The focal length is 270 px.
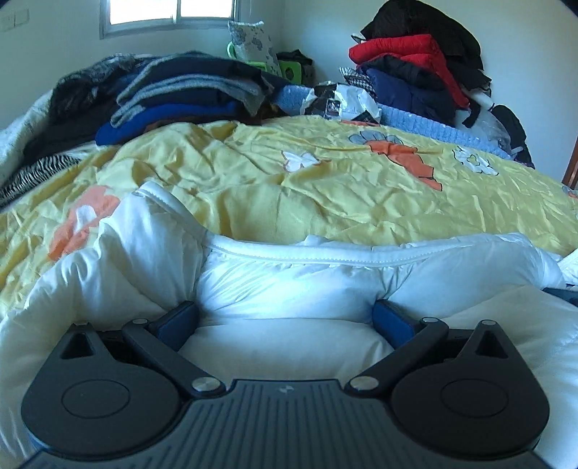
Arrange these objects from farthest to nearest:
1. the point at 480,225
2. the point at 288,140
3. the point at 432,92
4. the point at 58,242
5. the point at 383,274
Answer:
the point at 432,92, the point at 288,140, the point at 480,225, the point at 58,242, the point at 383,274

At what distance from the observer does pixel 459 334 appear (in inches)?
3.14

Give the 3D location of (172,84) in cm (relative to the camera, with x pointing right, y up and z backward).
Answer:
(-17.7, 24.1, -34.1)

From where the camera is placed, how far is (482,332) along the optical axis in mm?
73

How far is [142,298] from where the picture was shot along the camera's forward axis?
0.108 metres

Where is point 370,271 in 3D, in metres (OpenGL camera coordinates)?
(0.041, -0.016, -0.127)

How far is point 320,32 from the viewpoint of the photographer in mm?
1761

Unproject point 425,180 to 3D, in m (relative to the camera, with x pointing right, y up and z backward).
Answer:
(0.168, 0.071, -0.289)

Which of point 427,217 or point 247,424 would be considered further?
point 427,217

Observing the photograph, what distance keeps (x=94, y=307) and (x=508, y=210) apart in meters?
0.413

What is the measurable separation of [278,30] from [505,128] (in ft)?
6.697

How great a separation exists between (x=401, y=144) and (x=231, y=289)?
1.151ft

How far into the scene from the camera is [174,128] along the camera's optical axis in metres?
0.283

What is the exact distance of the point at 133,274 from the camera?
4.32 inches

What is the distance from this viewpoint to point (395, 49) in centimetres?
104.3

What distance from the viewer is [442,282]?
119 millimetres

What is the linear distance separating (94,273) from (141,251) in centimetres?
2.6

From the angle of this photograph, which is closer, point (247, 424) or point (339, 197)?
point (247, 424)

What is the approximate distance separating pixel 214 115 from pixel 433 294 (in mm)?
356

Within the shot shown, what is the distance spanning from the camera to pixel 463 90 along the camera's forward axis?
1083 mm

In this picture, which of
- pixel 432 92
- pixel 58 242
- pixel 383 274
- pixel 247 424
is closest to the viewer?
pixel 247 424

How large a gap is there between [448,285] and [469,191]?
0.790 ft
